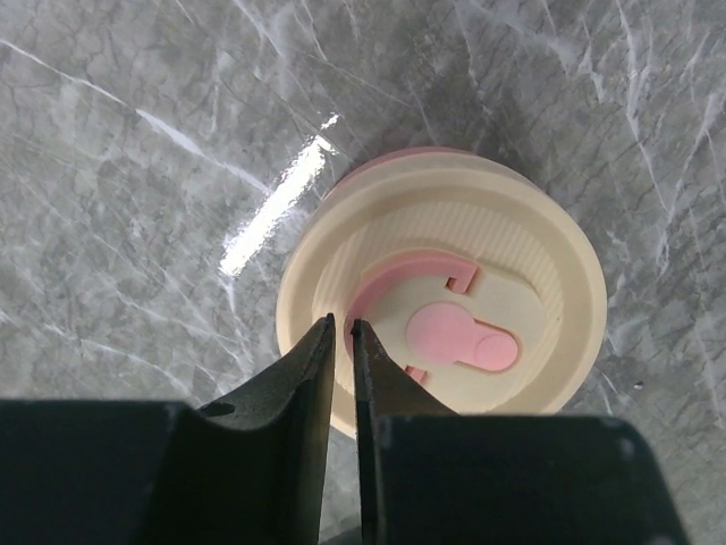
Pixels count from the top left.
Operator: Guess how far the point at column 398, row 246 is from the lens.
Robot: I'd estimate 14.9 centimetres.
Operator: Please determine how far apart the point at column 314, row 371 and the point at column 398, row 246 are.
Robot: Straight line: 6.3 centimetres.
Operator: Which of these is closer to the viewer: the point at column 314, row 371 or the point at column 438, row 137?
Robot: That's the point at column 314, row 371.
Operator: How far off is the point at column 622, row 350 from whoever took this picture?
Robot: 23.1 centimetres from the camera.
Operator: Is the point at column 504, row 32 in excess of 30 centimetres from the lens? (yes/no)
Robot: no
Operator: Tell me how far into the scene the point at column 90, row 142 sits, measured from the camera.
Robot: Depth: 20.0 centimetres.
